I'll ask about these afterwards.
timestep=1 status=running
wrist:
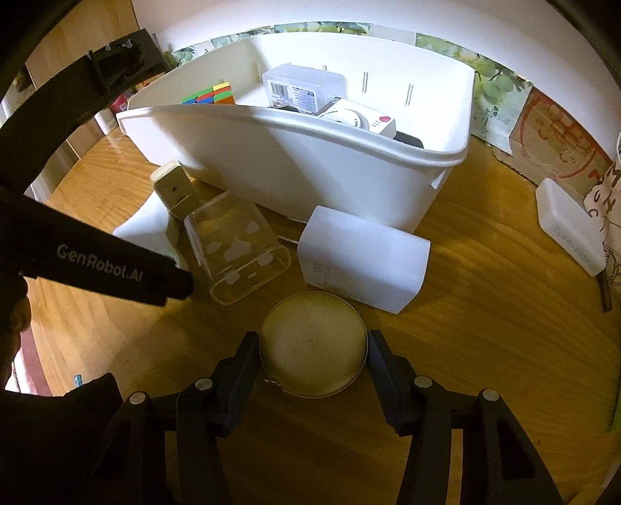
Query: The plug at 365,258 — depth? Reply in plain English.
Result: Measured from the camera, the plug at 365,258 is 96 mm away.
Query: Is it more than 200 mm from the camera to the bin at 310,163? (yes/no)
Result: no
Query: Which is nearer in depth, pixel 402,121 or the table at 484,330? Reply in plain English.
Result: In the comparison between pixel 402,121 and the table at 484,330, the closer to the camera is the table at 484,330.
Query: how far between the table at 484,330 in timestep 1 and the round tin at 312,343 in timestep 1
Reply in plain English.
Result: The Euclidean distance from the table at 484,330 in timestep 1 to the round tin at 312,343 in timestep 1 measures 109 mm.
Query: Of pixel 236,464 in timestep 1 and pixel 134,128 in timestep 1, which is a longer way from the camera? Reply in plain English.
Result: Of pixel 236,464 in timestep 1 and pixel 134,128 in timestep 1, the one sitting further away is pixel 134,128 in timestep 1.
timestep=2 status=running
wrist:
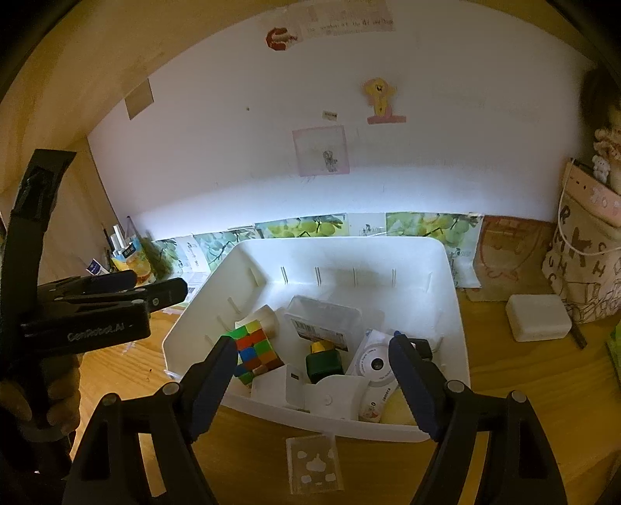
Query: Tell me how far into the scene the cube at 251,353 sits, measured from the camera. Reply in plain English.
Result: The cube at 251,353 lies at roughly 241 mm from the camera.
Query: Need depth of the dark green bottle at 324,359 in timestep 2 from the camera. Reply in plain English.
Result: From the lens, the dark green bottle at 324,359 in timestep 2 is about 239 mm away.
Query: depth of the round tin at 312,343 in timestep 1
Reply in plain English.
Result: The round tin at 312,343 in timestep 1 sits 106 mm from the camera.
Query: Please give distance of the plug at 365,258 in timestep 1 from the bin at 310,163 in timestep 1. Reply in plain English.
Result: Measured point to point, the plug at 365,258 in timestep 1 and the bin at 310,163 in timestep 1 are 45 mm apart.
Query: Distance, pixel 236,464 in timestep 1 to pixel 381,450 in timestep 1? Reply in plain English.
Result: Measured point to point, pixel 236,464 in timestep 1 and pixel 381,450 in timestep 1 are 80 mm apart.
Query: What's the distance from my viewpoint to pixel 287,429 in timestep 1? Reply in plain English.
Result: Pixel 287,429 in timestep 1 is at a depth of 107 mm.
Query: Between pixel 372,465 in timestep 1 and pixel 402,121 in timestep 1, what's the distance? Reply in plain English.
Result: A string stretched from pixel 372,465 in timestep 1 to pixel 402,121 in timestep 1 would measure 298 mm.
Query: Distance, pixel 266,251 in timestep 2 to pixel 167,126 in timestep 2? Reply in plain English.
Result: distance from pixel 266,251 in timestep 2 to pixel 167,126 in timestep 2 is roughly 291 mm
